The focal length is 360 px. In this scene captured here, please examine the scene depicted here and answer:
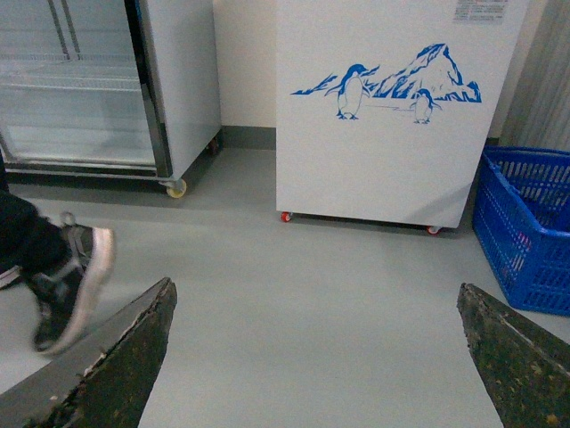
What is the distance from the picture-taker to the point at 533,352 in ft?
0.24

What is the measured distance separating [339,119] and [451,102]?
0.25 m

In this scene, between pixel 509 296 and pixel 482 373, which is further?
pixel 509 296

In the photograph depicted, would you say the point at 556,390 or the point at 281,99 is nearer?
the point at 556,390

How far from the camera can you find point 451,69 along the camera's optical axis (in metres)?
0.75

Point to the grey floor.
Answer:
[295,267]

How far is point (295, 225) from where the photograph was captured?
3.346ft

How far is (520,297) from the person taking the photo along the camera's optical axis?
745 mm

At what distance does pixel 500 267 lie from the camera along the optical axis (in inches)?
31.83

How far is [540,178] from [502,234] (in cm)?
32.1

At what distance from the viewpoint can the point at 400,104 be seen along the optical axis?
80.8 cm

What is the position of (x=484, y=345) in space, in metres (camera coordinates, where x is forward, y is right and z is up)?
(0.087, 0.049, -0.031)

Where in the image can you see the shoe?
[72, 286]

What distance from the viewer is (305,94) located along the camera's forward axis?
83.8 centimetres

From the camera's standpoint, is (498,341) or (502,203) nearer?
(498,341)

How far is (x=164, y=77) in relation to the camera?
3.020 feet

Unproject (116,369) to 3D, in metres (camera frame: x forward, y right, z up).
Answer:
(0.070, -0.034, -0.030)

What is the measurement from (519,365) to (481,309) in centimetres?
1.5

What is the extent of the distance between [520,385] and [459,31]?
823mm
